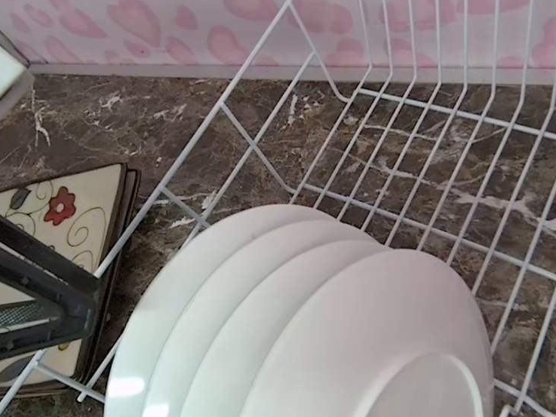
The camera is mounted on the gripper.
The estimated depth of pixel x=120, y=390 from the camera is 25 centimeters.
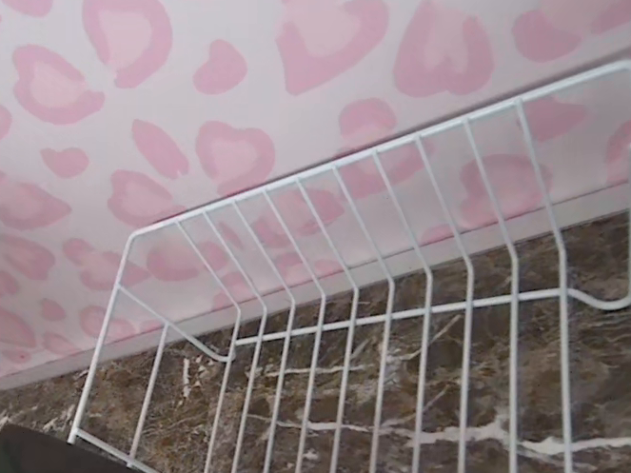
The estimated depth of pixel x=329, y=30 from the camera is 41 centimeters.
